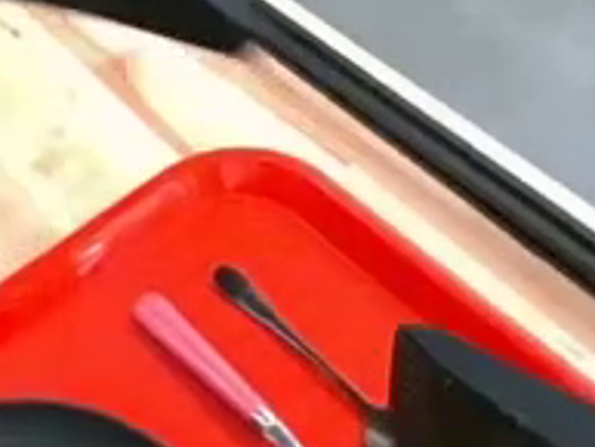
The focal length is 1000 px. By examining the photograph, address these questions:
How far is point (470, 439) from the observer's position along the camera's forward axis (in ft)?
0.305

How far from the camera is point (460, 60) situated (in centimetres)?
196.3

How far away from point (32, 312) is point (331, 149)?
0.206 m

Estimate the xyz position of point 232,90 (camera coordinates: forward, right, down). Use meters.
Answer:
(0.661, -0.045, -0.087)

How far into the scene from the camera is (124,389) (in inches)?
20.64

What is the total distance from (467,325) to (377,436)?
0.074 metres

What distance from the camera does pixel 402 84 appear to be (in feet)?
2.078

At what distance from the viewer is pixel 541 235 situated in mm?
562

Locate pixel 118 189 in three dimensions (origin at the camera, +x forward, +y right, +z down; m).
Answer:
(0.616, -0.113, -0.021)

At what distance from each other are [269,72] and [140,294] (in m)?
0.189

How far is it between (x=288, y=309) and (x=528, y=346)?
0.399 ft

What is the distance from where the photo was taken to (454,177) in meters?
0.594

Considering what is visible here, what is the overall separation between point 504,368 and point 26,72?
63.5cm

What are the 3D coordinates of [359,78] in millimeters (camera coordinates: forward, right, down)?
(643, 35, -91)

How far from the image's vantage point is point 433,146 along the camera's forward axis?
0.606 m

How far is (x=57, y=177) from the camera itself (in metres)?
0.625

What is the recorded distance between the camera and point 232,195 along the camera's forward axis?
603 mm
